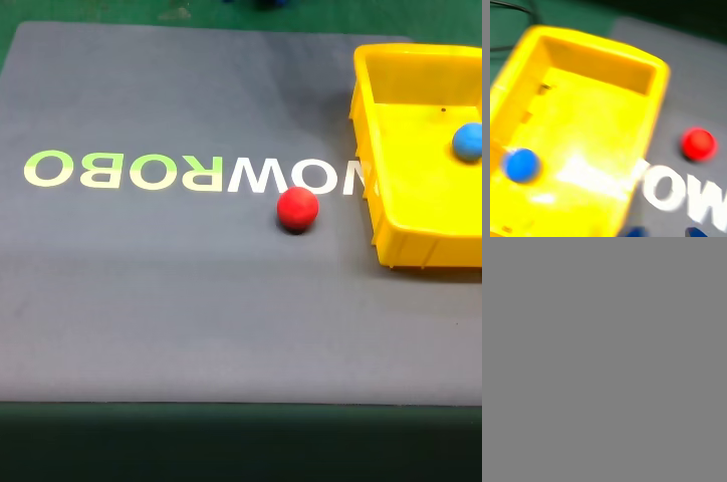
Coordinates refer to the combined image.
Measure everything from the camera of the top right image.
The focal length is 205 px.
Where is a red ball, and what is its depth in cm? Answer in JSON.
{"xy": [698, 144], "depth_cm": 20.7}
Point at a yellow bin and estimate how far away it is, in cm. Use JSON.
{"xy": [656, 90], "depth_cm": 20.3}
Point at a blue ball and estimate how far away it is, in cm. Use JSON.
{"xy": [521, 165], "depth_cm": 19.8}
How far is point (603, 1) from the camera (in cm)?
29.7
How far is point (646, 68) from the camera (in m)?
0.211
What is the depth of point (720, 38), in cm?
28.3
